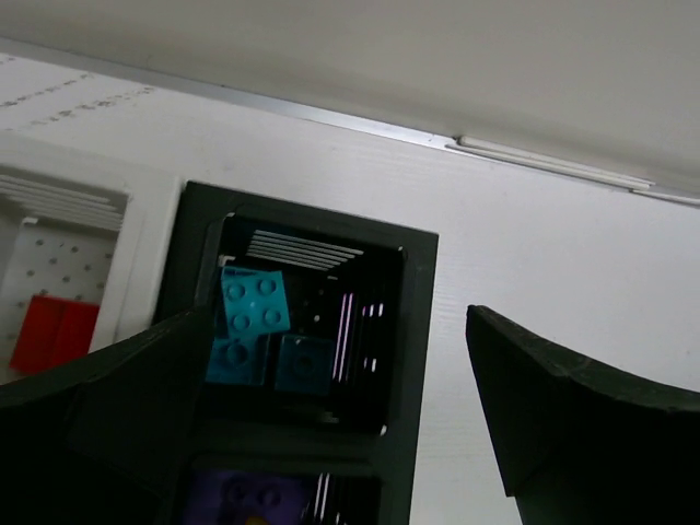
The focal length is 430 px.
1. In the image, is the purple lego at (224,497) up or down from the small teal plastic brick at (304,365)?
down
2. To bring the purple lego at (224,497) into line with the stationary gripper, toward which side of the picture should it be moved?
right
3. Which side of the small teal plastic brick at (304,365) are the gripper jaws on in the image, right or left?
right
